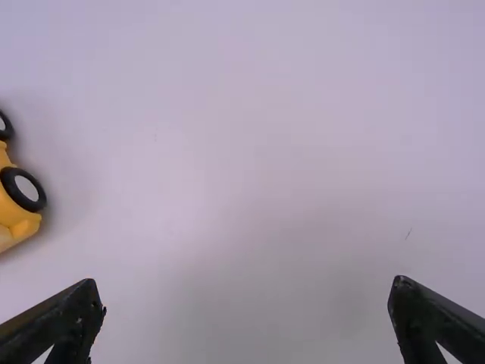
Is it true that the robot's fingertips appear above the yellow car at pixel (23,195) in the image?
no
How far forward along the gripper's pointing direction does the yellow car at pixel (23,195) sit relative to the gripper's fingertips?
0.063 metres
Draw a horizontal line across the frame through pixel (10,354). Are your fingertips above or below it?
above
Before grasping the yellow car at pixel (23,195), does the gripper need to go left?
yes
